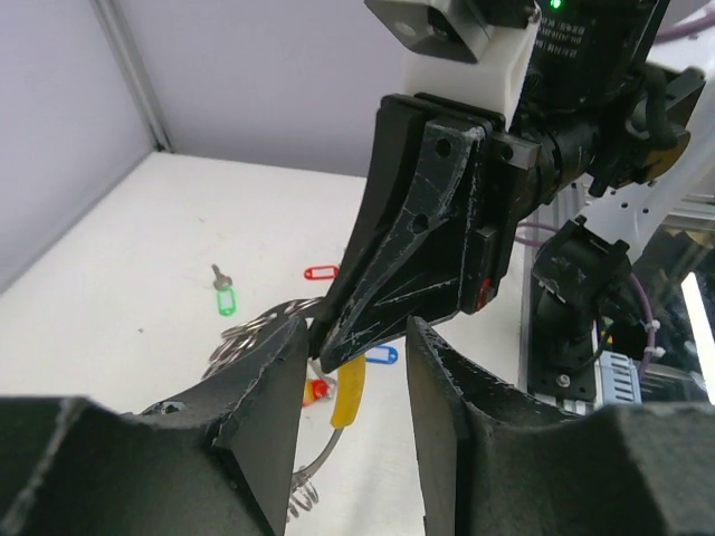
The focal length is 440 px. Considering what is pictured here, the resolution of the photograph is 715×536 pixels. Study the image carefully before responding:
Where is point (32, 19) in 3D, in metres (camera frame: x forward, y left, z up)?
(0.626, 0.469, 0.365)

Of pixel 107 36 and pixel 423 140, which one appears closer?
pixel 423 140

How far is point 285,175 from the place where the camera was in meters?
0.775

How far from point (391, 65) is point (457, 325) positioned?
1.320ft

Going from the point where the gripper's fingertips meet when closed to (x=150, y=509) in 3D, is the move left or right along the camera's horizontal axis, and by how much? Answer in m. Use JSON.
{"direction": "left", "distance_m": 0.022}

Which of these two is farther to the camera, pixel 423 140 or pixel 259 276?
pixel 259 276

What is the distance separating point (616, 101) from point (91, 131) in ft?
2.618

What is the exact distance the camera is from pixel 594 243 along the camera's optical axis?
42.9 cm

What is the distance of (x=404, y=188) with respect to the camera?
203 millimetres

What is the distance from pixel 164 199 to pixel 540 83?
0.678 meters

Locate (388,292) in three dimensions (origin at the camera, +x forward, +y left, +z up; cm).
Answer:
(20.6, -1.4, -0.9)

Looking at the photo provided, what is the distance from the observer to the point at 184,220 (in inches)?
27.83

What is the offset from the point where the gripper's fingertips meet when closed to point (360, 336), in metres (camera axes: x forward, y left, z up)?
(0.057, -0.001, -0.012)

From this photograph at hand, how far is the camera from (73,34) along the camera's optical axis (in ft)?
2.249

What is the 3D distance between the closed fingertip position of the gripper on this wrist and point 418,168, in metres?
0.079

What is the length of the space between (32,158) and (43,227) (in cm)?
10.7

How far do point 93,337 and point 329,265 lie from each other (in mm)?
319

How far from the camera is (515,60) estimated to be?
6.67 inches

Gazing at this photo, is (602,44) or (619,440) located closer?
(619,440)

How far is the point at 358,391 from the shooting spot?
0.774ft

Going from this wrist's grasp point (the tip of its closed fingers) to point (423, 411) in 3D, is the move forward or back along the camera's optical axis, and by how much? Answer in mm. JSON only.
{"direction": "back", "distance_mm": 45}

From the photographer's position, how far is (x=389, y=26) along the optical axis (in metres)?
0.178

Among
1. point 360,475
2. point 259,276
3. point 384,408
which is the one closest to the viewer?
point 360,475

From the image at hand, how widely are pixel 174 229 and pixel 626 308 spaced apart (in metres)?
0.652

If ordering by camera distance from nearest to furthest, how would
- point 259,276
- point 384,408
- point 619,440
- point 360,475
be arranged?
1. point 619,440
2. point 360,475
3. point 384,408
4. point 259,276

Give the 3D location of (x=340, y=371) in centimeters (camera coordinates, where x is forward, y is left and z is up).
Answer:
(22.7, 0.9, -5.1)

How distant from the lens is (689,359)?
19.58 inches
